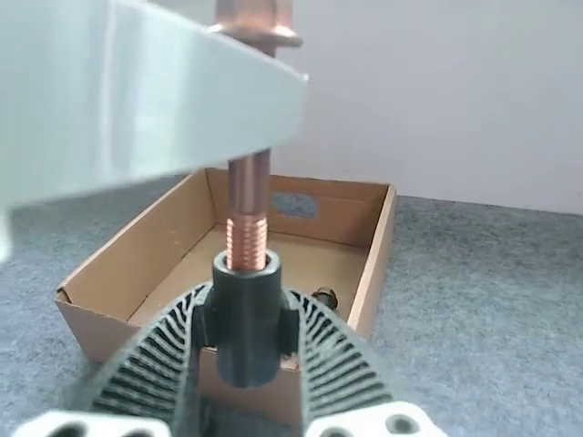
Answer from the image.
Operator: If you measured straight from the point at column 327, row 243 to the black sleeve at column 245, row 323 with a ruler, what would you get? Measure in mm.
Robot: 317
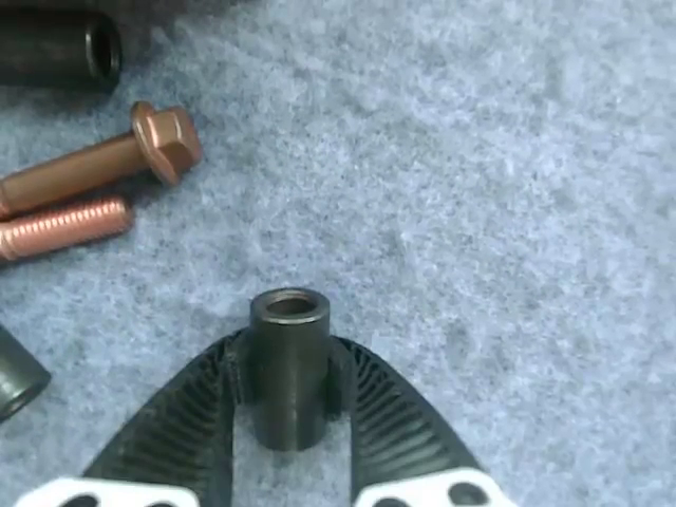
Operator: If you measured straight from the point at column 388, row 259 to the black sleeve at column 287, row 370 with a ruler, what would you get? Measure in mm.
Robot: 44
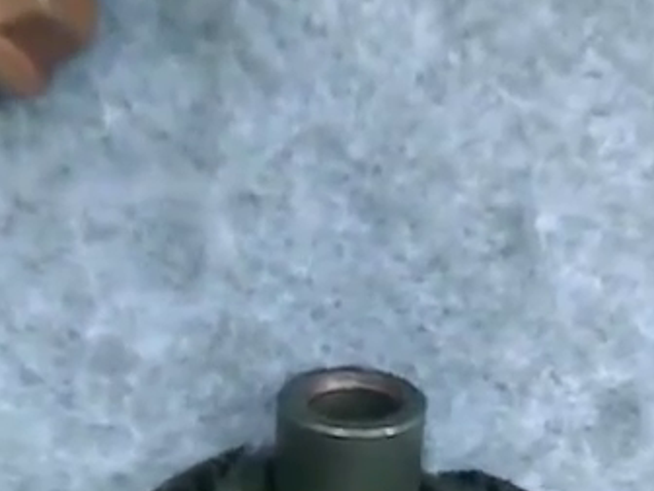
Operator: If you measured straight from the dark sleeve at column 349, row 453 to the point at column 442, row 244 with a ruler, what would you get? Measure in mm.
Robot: 30
